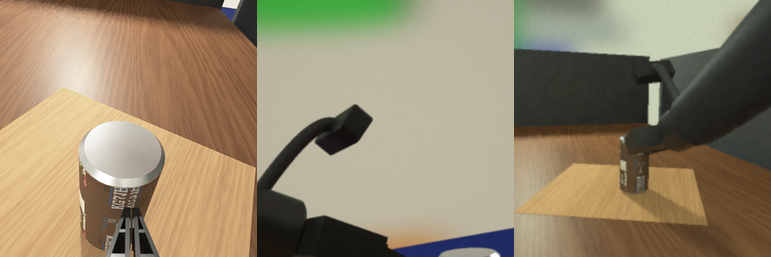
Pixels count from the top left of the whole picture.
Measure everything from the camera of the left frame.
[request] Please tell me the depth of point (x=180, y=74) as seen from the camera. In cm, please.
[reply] 52.8 cm
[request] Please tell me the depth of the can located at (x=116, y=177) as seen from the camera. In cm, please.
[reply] 15.1 cm
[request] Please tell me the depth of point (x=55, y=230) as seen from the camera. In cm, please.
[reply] 24.0 cm
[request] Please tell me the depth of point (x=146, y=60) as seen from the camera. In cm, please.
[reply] 55.7 cm
